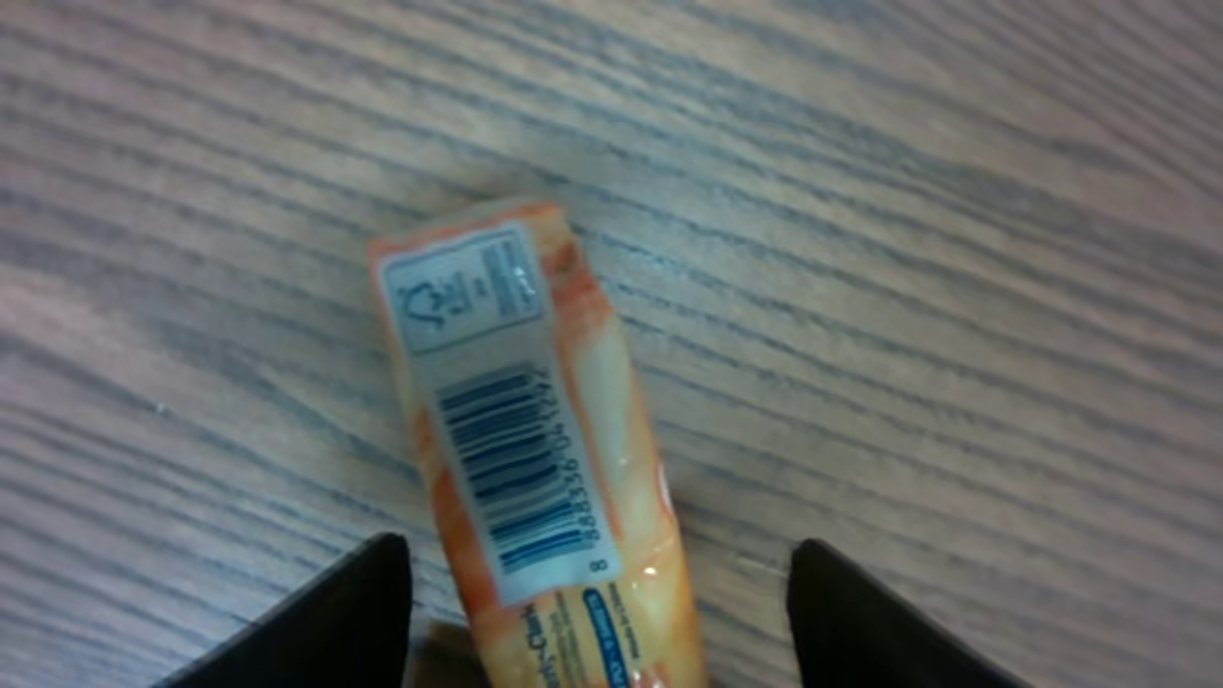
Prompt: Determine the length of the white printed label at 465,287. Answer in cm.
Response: 4.2

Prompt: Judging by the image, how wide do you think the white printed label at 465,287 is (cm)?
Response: 1.6

